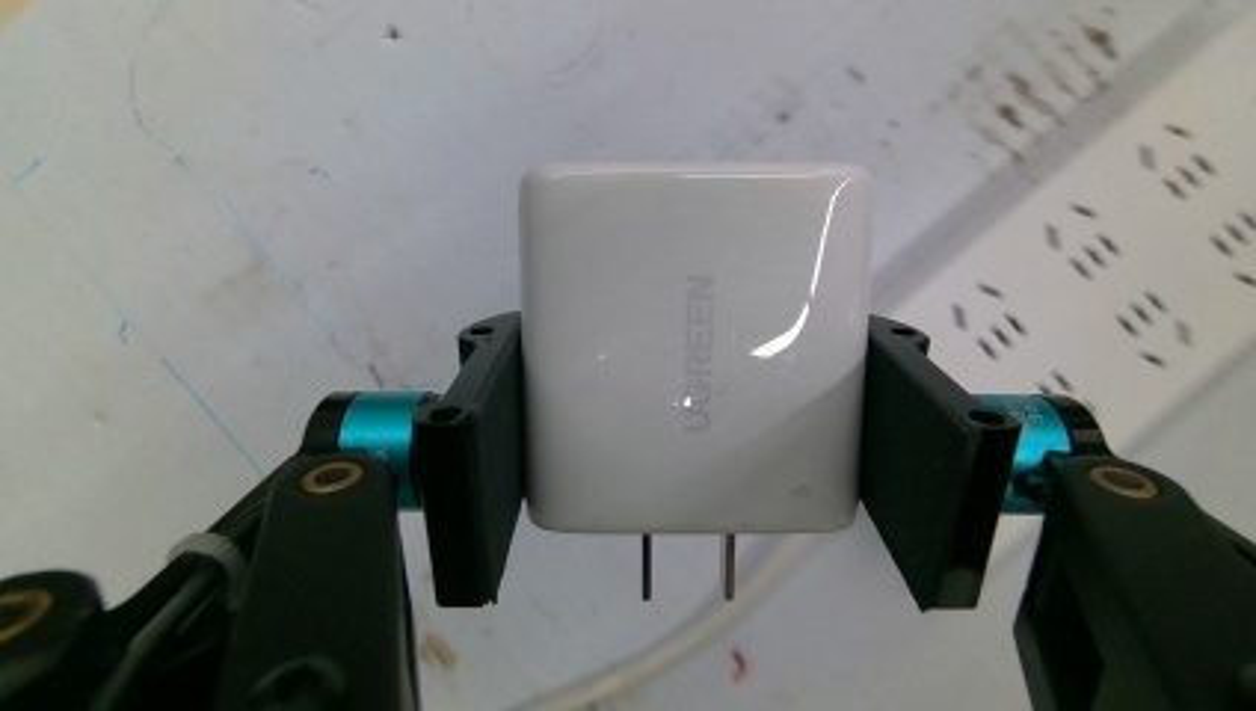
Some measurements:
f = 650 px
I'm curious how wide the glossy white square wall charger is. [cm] Approximately 4.9 cm.
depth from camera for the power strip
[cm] Its depth is about 21.7 cm.
